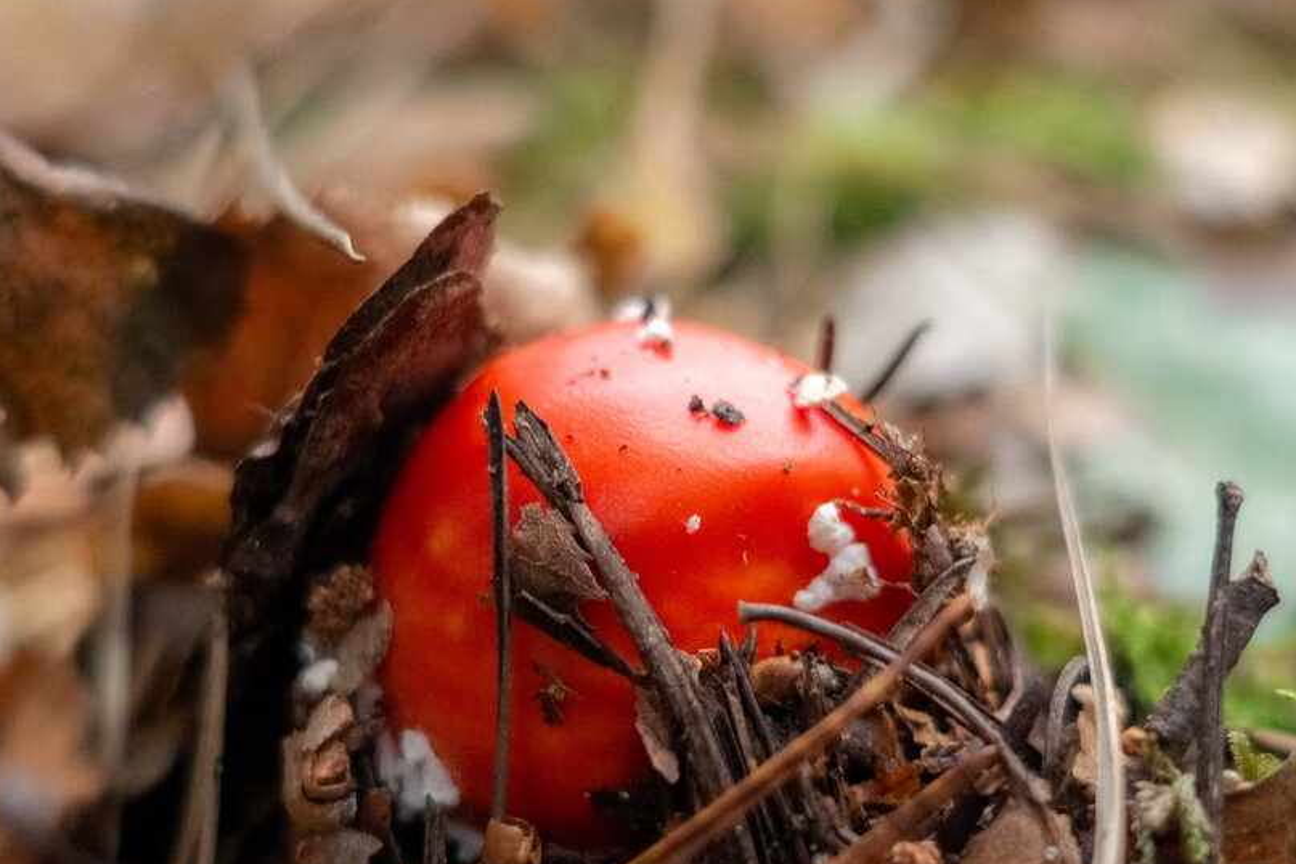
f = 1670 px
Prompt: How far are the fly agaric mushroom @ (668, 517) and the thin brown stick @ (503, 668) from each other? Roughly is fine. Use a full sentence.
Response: The straight-line distance between the fly agaric mushroom @ (668, 517) and the thin brown stick @ (503, 668) is 2 centimetres.

